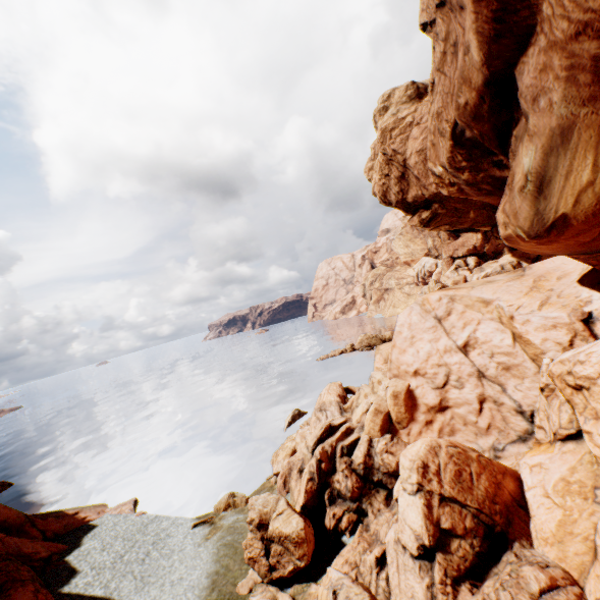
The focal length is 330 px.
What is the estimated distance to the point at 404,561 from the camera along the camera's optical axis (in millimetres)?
10815

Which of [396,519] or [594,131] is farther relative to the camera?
[396,519]

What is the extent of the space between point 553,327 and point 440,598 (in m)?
9.48

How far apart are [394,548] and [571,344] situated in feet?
30.8

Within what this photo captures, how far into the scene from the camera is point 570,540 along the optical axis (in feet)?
32.0

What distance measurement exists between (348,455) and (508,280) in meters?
11.7

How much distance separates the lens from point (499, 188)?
1265 centimetres

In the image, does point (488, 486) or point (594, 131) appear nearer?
point (594, 131)

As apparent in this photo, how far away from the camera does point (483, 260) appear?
7736 centimetres

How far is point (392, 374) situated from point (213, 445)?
2461 centimetres

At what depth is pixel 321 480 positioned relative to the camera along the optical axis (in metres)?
17.1

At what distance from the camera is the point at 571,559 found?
9576mm

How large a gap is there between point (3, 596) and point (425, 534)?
17.9 metres

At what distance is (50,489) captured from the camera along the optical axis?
114 feet

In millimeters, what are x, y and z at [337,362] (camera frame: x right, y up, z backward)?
(6418, -10783, -56844)

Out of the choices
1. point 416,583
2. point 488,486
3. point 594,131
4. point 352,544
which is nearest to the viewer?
point 594,131

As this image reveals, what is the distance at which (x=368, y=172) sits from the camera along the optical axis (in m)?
52.1

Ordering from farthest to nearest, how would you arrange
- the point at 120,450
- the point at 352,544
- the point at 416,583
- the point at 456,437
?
the point at 120,450 > the point at 456,437 > the point at 352,544 > the point at 416,583

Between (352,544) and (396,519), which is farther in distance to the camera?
(352,544)

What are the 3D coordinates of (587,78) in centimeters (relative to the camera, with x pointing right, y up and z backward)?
(574, 443, -660)

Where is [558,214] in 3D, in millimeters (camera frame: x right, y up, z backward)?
(6703, 2223, -8591)

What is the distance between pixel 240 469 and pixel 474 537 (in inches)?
845

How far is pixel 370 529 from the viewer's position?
14978 millimetres
